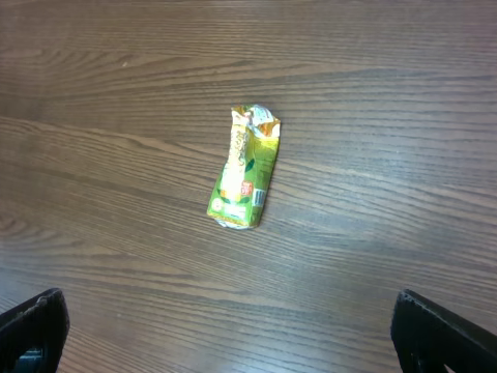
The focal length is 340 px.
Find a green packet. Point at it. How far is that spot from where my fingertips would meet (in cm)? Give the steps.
Where the fingertips would meet: at (226, 308), depth ≈ 9.5 cm
Green packet: at (236, 202), depth ≈ 37.0 cm
Ahead = object depth - fingertip depth = 37.0 - 9.5 = 27.5 cm
Right of the fingertips ≈ 1.0 cm
Down from the fingertips ≈ -1.5 cm
Distance = sqrt(ahead^2 + right^2 + down^2) = sqrt(27.5^2 + 1.0^2 + (-1.5)^2) = 27.6 cm
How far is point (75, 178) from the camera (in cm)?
50.5
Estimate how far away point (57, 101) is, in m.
0.54
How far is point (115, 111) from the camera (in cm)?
49.5
